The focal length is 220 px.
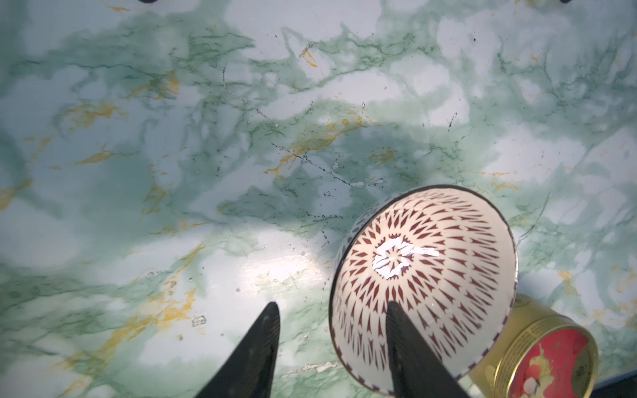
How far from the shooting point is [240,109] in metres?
0.141

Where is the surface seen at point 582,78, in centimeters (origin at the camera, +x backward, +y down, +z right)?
(-20.2, -9.2, 23.1)

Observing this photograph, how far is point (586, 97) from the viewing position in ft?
0.673

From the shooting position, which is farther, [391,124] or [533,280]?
[533,280]

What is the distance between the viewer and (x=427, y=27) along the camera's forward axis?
0.163 meters

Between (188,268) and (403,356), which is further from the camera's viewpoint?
(188,268)

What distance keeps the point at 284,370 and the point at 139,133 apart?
18.3 cm

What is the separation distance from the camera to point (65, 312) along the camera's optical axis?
0.134 m

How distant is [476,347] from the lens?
138 mm

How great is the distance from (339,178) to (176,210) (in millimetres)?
108

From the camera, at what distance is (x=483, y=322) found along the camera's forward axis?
0.142 m

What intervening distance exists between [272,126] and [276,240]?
7.4 centimetres

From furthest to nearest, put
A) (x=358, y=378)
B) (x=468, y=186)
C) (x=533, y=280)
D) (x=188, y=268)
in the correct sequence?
(x=533, y=280) → (x=468, y=186) → (x=188, y=268) → (x=358, y=378)

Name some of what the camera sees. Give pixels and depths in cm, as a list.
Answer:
- slick marble-print table [172,137]: 13.5 cm
- red-patterned bowl [423,275]: 16.8 cm

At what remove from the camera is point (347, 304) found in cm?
14.4

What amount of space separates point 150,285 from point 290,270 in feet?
0.292

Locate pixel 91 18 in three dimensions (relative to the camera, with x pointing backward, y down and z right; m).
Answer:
(-0.119, -0.084, -0.127)

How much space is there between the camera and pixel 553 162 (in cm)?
20.6
